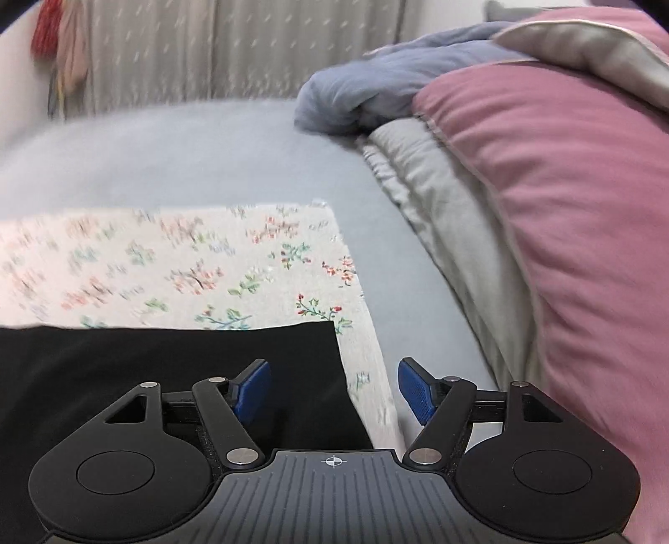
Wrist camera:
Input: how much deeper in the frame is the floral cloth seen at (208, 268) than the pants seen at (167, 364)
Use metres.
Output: 0.090 m
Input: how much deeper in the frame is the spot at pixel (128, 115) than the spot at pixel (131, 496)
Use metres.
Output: 0.724 m
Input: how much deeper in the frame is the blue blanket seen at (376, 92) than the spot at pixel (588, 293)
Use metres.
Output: 0.362 m
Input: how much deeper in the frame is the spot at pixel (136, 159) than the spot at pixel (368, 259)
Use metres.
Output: 0.155 m
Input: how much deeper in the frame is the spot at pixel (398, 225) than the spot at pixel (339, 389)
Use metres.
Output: 0.175 m
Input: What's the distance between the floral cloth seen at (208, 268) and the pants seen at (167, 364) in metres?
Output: 0.114 m
